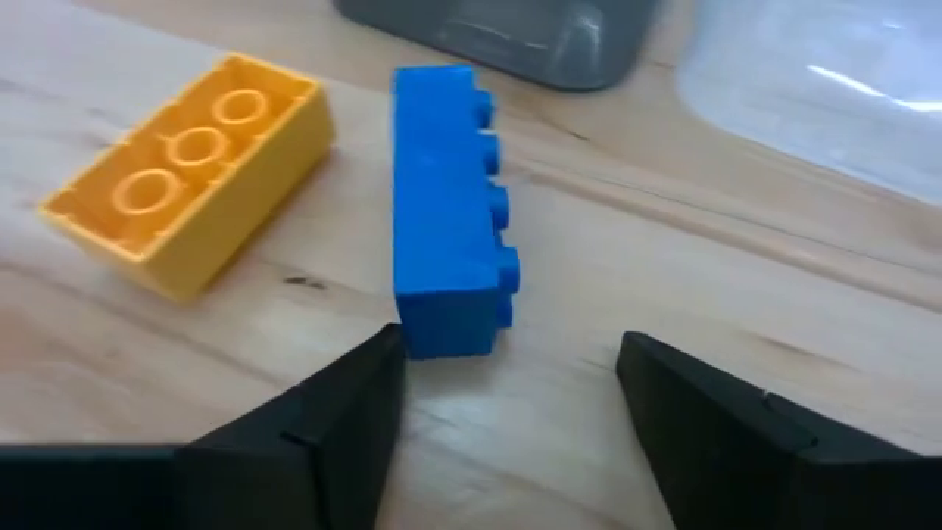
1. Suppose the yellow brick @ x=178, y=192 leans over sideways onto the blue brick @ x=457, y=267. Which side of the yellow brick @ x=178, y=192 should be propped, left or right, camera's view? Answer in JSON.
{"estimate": "right"}
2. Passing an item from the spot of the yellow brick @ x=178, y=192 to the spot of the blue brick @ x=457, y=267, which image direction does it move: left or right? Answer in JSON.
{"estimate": "right"}
